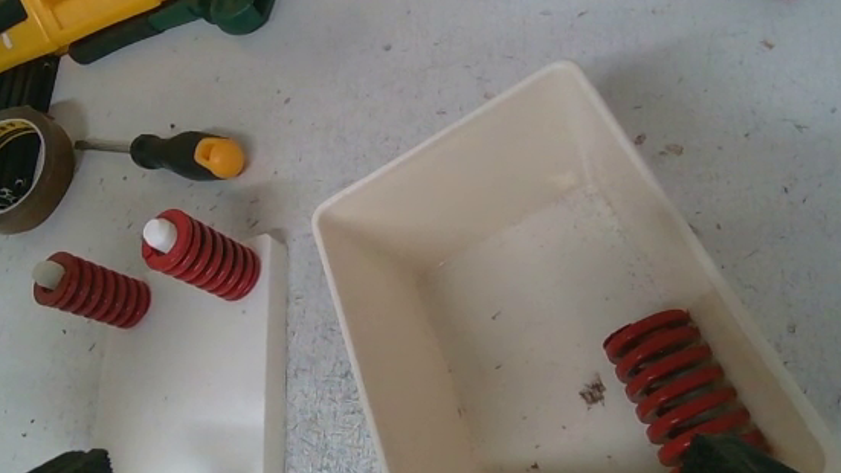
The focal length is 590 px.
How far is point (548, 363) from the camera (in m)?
0.23
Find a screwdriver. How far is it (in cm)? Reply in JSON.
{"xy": [196, 156], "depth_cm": 34.3}
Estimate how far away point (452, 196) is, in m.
0.23
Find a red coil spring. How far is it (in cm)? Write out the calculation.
Location: (206, 260)
Edge pixels: (189, 283), (216, 232)
Apparent size = √((216 − 189)² + (283 − 232)²) = 58 px
True size ≈ 2.7 cm
Distance = focal length × true size / apparent size = 590 × 2.7 / 58 = 27.5 cm
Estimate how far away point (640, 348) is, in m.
0.19
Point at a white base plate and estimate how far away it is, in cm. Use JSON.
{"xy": [193, 385], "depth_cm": 30.1}
